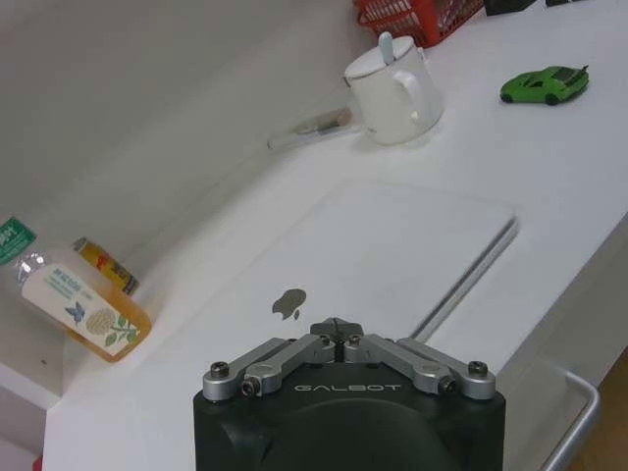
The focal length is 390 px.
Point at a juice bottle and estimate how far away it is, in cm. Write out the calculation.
Position in the image: (53, 280)
Endpoints: (46, 315), (83, 260)
Span in the image = √((83 - 46)² + (315 - 260)²) = 66 px
Actual span ≈ 6.4 cm
Distance from the camera = focal length · actual span / span in the image = 390 · 6.4 / 66 = 37.8 cm
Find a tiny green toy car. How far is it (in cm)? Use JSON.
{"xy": [550, 85], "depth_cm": 37.0}
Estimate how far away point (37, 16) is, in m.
0.50
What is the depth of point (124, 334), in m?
0.42
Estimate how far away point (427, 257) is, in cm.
29.5
